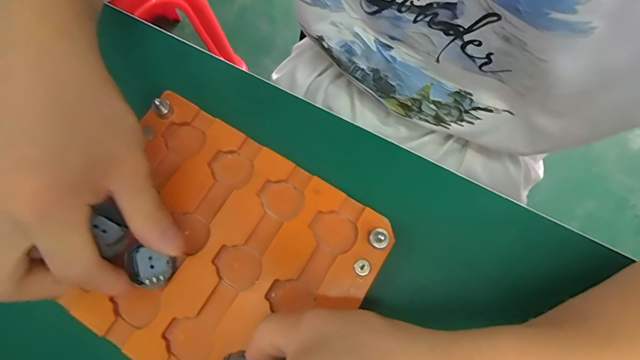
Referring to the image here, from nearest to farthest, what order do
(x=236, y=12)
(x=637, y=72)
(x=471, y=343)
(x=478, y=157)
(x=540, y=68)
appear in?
1. (x=471, y=343)
2. (x=637, y=72)
3. (x=540, y=68)
4. (x=478, y=157)
5. (x=236, y=12)

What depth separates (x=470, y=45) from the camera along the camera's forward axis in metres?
0.247

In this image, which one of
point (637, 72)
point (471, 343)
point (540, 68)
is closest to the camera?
point (471, 343)

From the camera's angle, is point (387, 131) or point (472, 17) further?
point (387, 131)

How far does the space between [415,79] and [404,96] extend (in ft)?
0.062

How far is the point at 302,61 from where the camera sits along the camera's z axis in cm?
39.0

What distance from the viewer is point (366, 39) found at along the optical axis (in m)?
0.300

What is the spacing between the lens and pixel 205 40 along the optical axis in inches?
32.49

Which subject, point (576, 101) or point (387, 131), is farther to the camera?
point (387, 131)

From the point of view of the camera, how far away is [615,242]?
0.960m

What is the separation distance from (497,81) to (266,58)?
957 mm

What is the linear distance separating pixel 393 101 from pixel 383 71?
2.9 centimetres

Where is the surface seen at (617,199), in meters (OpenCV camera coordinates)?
(0.783, 0.052, 0.922)

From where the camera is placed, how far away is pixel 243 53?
1.101m

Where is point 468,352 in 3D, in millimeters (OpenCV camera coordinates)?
(60, 70, 142)

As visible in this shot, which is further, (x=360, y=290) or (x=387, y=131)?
(x=387, y=131)

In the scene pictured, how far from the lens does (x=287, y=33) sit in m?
1.140

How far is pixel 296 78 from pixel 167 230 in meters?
0.245

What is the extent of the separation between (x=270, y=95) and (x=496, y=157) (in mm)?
224

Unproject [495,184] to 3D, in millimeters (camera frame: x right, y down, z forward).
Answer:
(174, 5, 348)

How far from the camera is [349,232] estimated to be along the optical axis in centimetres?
22.8

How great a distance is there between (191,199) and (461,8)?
21.8cm

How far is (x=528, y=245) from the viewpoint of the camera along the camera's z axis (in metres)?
0.237
